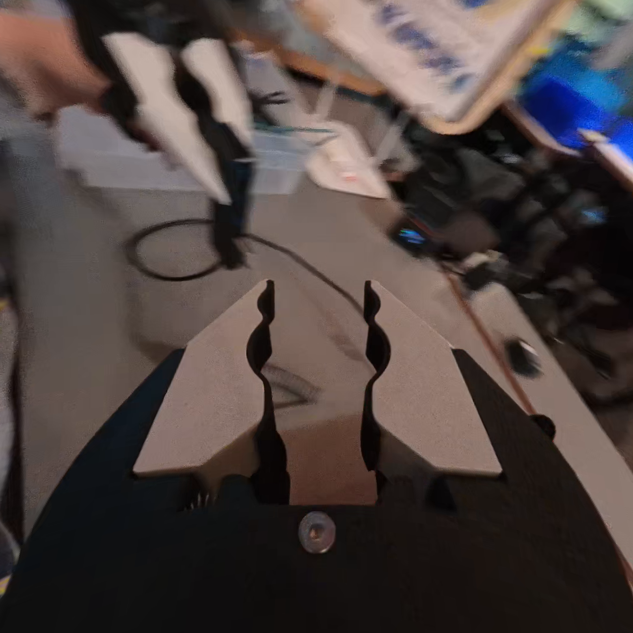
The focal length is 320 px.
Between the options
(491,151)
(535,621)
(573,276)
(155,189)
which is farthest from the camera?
(491,151)

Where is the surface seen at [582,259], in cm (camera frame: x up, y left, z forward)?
(29.6, -137.6, 161.5)

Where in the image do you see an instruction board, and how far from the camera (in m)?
(433, 15), 0.443 m

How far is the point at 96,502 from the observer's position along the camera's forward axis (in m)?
0.059

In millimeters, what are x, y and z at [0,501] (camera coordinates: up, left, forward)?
(-121, 206, 213)

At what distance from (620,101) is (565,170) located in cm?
82.3

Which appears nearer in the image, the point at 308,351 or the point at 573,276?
the point at 308,351

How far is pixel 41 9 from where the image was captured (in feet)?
1.148

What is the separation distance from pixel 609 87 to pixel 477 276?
1928 millimetres

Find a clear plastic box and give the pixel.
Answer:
[277,162]

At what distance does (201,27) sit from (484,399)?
0.262 metres

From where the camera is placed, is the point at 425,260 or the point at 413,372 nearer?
the point at 413,372

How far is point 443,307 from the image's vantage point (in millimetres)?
530

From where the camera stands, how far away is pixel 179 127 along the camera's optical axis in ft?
0.596

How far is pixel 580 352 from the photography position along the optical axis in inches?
85.71

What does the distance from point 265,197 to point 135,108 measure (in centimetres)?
30.1

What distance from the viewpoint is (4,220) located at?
297 millimetres

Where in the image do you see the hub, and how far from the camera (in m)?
[228,232], 0.218 m

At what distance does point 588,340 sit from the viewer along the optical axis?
2.271 meters

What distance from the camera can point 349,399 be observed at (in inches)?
14.27
